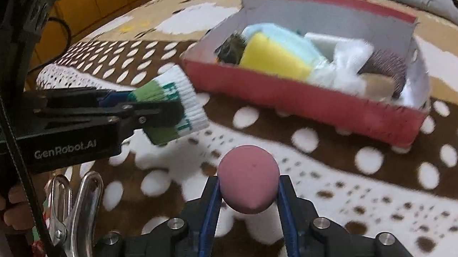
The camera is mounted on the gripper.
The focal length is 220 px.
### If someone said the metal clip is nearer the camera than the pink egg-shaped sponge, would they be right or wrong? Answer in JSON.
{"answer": "right"}

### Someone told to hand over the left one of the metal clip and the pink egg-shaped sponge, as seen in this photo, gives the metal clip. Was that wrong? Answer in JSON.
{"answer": "no"}

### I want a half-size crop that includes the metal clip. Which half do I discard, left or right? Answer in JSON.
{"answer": "right"}

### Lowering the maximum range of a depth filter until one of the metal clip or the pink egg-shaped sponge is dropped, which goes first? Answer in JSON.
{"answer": "the pink egg-shaped sponge"}

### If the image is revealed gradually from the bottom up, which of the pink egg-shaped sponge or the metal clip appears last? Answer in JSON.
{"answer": "the pink egg-shaped sponge"}

